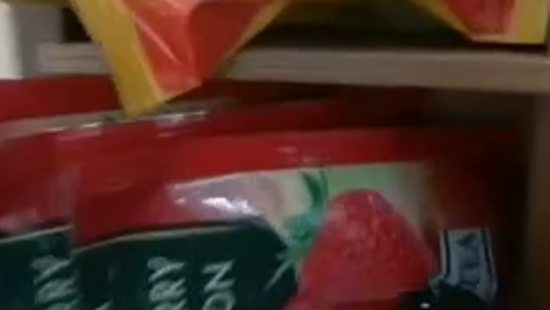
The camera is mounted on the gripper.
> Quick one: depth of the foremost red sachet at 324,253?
102 millimetres
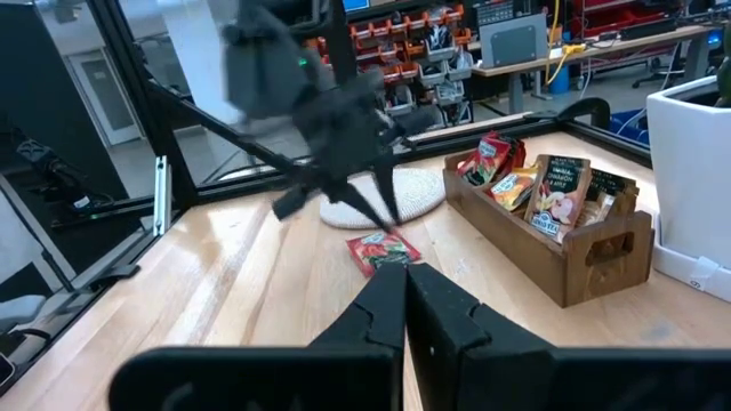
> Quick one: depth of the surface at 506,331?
64 millimetres
